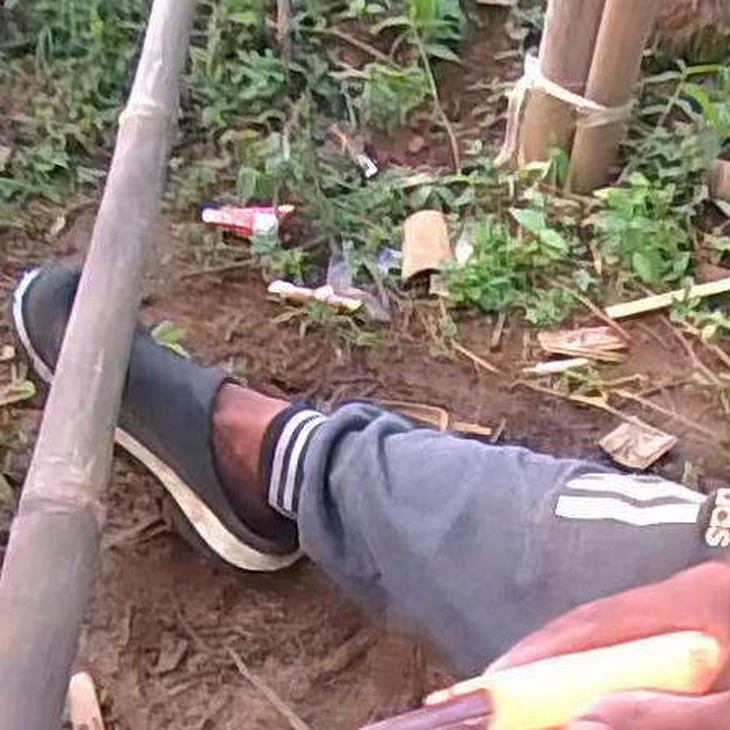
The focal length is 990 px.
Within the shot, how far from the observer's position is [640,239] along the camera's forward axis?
1029mm

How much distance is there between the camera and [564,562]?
0.507 meters

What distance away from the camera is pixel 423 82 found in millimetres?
1243

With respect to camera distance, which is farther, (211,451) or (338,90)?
(338,90)

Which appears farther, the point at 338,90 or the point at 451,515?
the point at 338,90

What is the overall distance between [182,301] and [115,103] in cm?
39.1

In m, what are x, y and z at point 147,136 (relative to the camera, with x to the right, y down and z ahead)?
(-0.168, -0.178, 0.848)

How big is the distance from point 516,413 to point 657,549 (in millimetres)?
430

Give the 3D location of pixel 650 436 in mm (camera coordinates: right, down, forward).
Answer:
(256, 64, 856)

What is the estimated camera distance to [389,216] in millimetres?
1109

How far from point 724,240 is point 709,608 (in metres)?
0.819

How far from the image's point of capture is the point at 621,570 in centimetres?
48.2

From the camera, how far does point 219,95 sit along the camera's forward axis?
1.307 meters

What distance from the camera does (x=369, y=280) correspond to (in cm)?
103.0

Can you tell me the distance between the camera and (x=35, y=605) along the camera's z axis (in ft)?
1.651

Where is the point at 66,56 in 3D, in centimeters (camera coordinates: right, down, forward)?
(-35.8, -37.3, 133.5)

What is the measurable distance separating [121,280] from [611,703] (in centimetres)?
51.7

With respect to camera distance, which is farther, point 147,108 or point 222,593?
point 147,108

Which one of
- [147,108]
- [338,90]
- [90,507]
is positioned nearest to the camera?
[90,507]

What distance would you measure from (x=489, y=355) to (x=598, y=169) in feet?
1.085

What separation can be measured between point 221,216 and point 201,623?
539mm

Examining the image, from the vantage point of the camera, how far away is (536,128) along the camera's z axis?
113.6 centimetres

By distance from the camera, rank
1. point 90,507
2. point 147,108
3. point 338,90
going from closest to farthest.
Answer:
1. point 90,507
2. point 147,108
3. point 338,90
